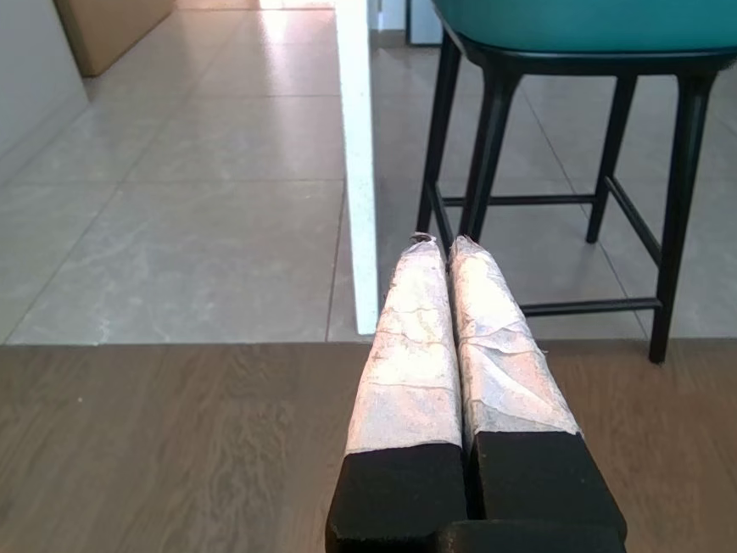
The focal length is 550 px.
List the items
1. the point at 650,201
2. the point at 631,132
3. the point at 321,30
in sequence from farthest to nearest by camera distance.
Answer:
the point at 321,30 → the point at 631,132 → the point at 650,201

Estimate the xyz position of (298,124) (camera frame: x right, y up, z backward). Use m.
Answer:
(-0.225, 0.494, -1.816)

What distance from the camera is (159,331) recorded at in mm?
1086

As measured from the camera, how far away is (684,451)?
841 millimetres

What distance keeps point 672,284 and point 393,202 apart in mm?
727

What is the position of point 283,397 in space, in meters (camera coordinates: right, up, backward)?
(-0.144, -0.208, -0.953)

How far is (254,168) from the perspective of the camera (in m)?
1.599

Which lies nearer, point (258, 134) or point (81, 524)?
point (81, 524)

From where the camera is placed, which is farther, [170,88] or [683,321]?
[170,88]

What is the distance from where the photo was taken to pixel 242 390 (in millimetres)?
967

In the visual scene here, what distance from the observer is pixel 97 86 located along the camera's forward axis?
7.021ft

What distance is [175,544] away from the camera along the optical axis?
76.6cm

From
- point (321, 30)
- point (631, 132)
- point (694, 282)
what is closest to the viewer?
point (694, 282)

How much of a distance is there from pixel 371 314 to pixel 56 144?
4.314 feet

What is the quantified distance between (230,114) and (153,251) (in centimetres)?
77.9

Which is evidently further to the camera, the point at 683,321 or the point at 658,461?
the point at 683,321

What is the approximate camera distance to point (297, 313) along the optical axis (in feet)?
3.647

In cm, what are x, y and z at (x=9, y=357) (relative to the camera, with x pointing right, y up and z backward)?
(-67.0, -15.2, -105.7)

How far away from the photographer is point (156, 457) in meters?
0.875

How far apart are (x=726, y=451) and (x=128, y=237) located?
1.294 m

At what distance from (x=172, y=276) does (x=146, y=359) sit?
0.773ft

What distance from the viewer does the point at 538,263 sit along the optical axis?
1.213m

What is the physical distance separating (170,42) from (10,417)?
2.091m
